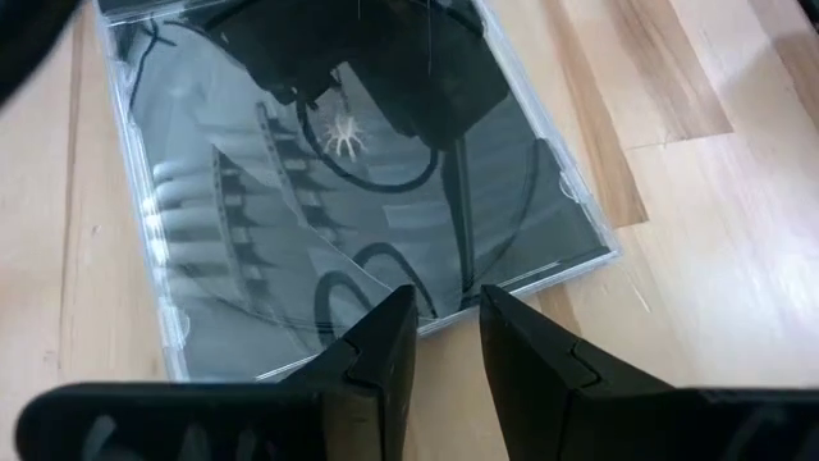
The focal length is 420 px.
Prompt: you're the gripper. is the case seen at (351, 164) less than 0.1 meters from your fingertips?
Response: yes

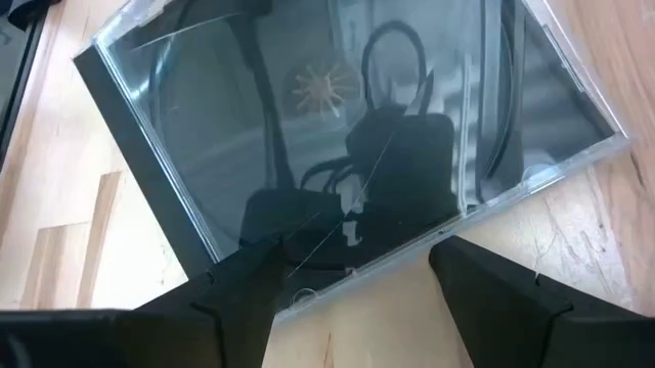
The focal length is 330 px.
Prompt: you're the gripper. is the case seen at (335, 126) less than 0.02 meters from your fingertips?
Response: no

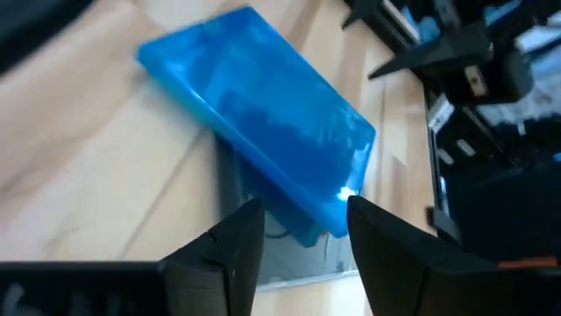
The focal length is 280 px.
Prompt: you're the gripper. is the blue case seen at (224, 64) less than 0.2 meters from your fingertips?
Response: yes

